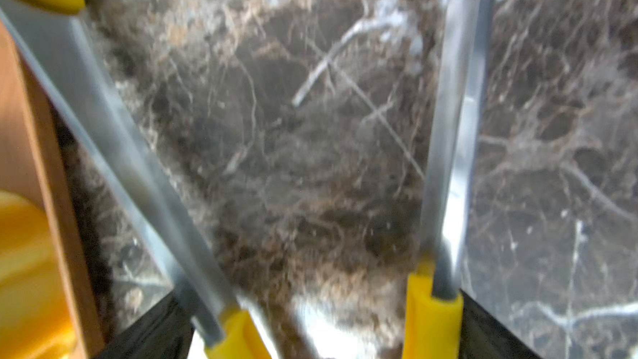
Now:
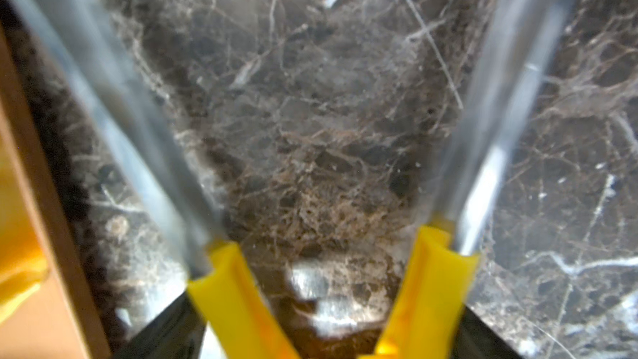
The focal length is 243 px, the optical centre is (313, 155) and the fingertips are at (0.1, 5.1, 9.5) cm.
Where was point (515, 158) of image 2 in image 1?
[479, 212]
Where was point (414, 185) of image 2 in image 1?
[388, 244]
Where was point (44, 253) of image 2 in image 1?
[73, 326]
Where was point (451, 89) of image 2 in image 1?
[407, 157]
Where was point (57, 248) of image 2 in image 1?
[84, 322]
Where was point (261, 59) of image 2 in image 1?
[247, 149]
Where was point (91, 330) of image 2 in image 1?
out of view
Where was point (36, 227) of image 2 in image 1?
[69, 303]
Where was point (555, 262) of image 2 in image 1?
[545, 313]
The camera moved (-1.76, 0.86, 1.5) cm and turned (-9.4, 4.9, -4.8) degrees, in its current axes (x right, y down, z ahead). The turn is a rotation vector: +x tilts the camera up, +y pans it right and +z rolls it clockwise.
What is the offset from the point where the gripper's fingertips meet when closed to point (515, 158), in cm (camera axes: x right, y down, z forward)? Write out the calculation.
In image 1: (479, 212)
Lens distortion: small
Corrected for the turn = (479, 212) rotated by (9.4, -4.9, 4.8) degrees = (443, 181)
Disparity in x = 443 − 515 = -72 px
Pixels from centre = 443 − 313 = 130 px
Depth = (focal length × move right − pixels from centre × move ahead) ÷ disparity = (243 × (-1.76) − 130 × 1.5) ÷ (-72) = (-427.68 − 195) ÷ (-72) = -622.68 ÷ (-72) = 8.6 cm
Right of the camera = (x − centre x) × depth ÷ focal length = (515 − 313) × 8.6 ÷ 243 = 7.1 cm
Down from the camera = (y − centre y) × depth ÷ focal length = (158 − 155) × 8.6 ÷ 243 = 0.1 cm
From the fingertips = (right, down, depth) − fingertips = (7.1, 0.1, 8.6) − (0.1, 5.1, 9.5) = (7.0, -5.0, -0.9) cm
Between the fingers? no
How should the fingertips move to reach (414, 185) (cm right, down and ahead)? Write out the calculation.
In image 1: (388, 244)
Lens distortion: small
Corrected for the turn = (388, 244) rotated by (9.4, -4.9, 4.8) degrees = (357, 204)
Disparity in x = 357 − 414 = -57 px
Pixels from centre = 357 − 313 = 44 px
Depth = (focal length × move right − pixels from centre × move ahead) ÷ disparity = (243 × (-1.76) − 44 × 1.5) ÷ (-57) = (-427.68 − 66) ÷ (-57) = -493.68 ÷ (-57) = 8.7 cm
Right of the camera = (x − centre x) × depth ÷ focal length = (414 − 313) × 8.7 ÷ 243 = 3.6 cm
Down from the camera = (y − centre y) × depth ÷ focal length = (185 − 155) × 8.7 ÷ 243 = 1.1 cm
From the fingertips = (right, down, depth) − fingertips = (3.6, 1.1, 8.7) − (0.1, 5.1, 9.5) = (3.5, -4.0, -0.8) cm
Between the fingers? no
